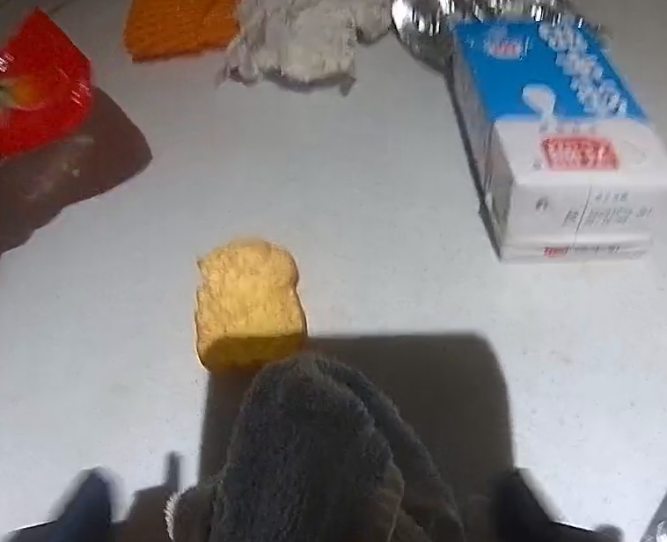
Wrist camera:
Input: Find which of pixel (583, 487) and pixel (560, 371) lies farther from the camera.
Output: pixel (560, 371)
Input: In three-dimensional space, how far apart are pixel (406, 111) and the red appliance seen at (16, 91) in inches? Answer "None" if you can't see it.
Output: None
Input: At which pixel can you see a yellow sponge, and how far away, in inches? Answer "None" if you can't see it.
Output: (247, 302), 7 inches
